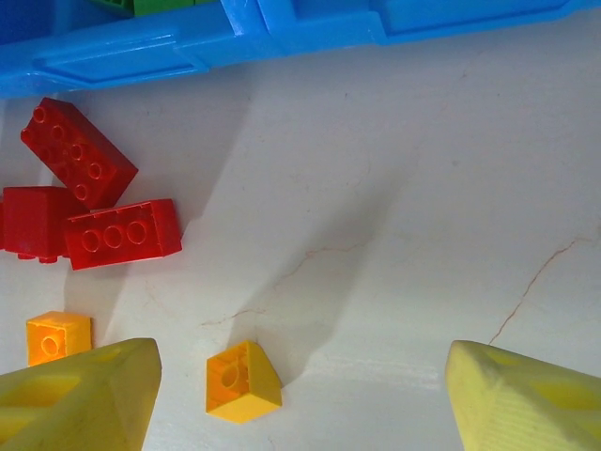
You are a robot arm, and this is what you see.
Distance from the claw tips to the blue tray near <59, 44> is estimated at 6.7 inches.
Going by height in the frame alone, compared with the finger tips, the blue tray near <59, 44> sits higher.
